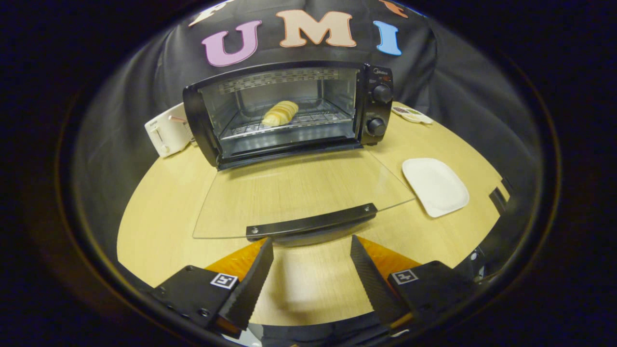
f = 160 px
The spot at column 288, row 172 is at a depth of 28 centimeters.
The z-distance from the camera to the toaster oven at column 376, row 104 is 24 centimeters.
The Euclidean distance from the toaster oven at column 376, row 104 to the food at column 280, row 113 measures 17 centimeters.
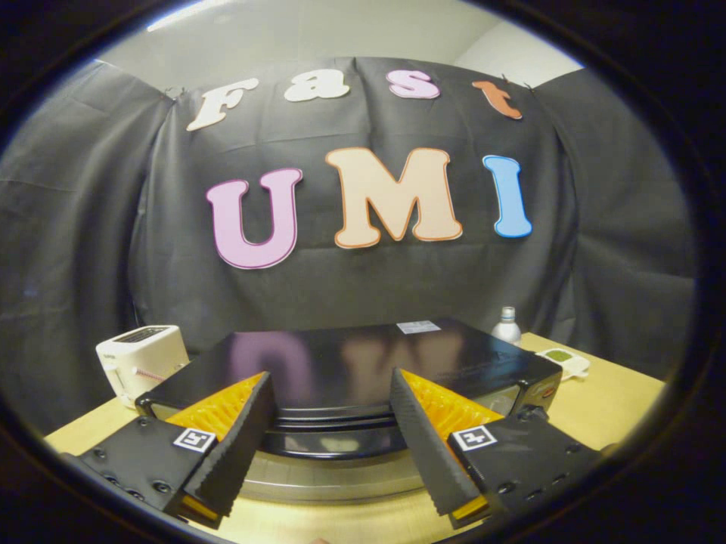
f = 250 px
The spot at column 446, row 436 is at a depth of 7 centimeters.
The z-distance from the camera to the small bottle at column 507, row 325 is 39 centimeters.
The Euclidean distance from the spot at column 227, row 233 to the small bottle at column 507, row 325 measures 74 centimeters.
